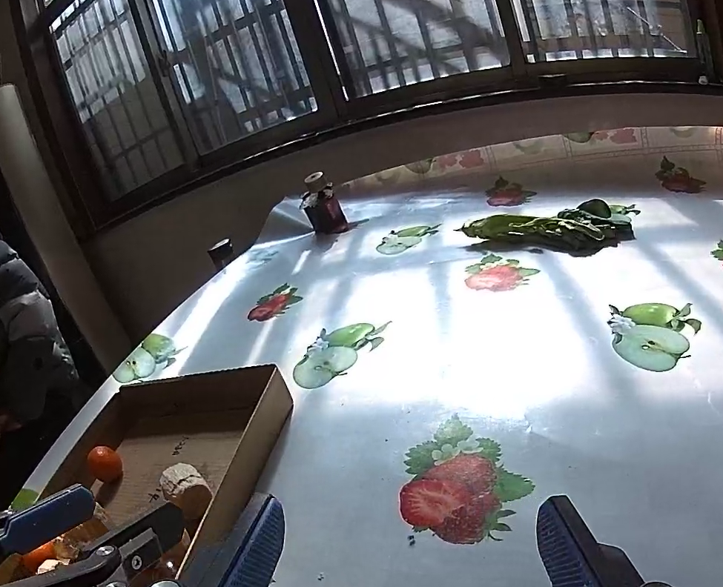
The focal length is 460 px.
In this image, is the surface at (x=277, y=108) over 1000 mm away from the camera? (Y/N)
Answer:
Y.
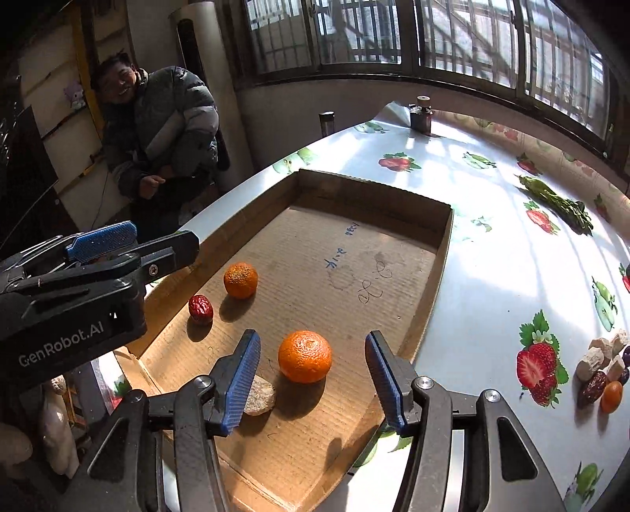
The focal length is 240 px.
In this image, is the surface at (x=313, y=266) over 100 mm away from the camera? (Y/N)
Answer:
Y.
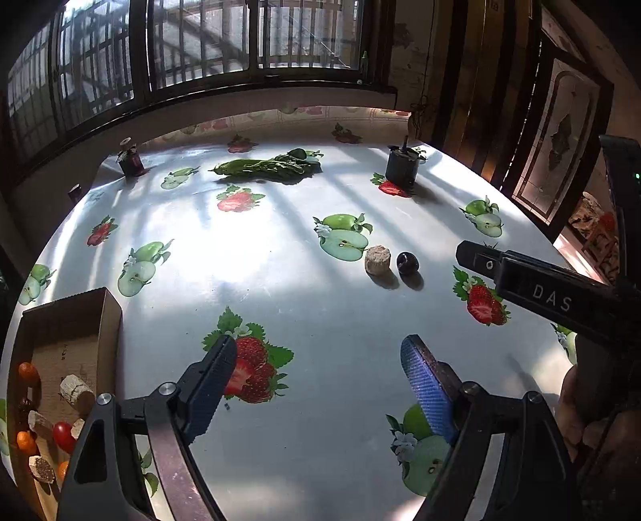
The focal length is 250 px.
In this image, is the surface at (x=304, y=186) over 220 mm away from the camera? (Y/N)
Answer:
Y.
